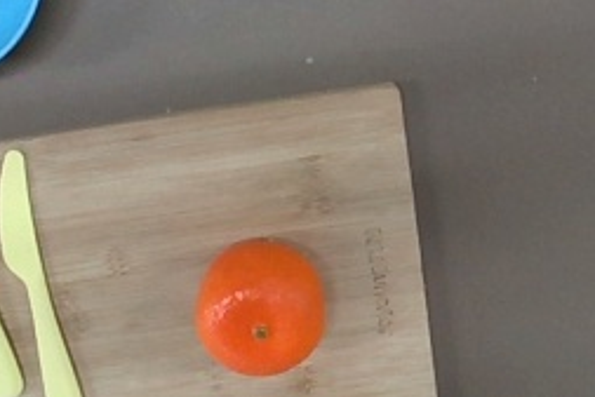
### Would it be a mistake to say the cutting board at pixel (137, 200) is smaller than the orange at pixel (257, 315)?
yes

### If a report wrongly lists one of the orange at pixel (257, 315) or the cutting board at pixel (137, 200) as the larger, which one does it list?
the orange

